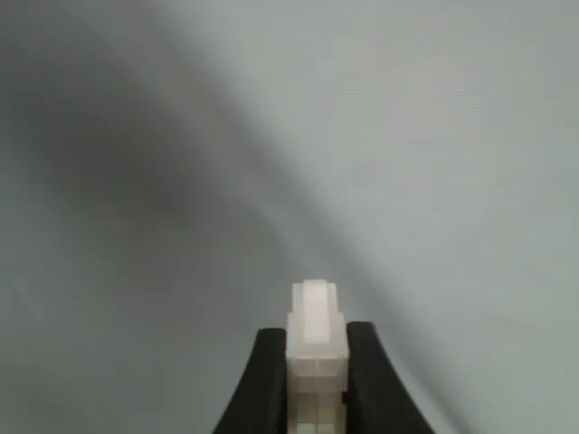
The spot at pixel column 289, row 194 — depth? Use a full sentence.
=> The range from the camera to the spot at pixel column 289, row 194 is 183 mm.
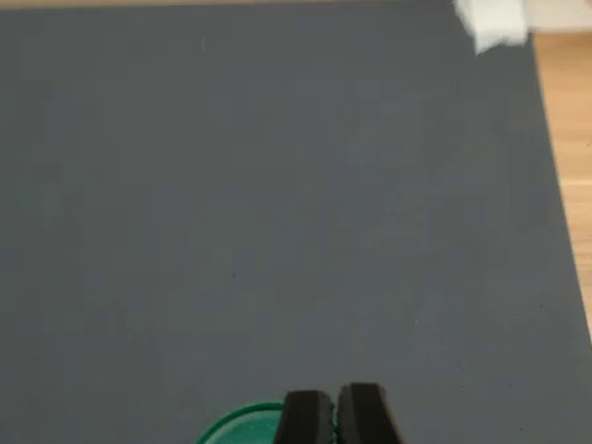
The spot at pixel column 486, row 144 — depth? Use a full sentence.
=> The range from the camera to the spot at pixel column 486, row 144 is 448 mm.
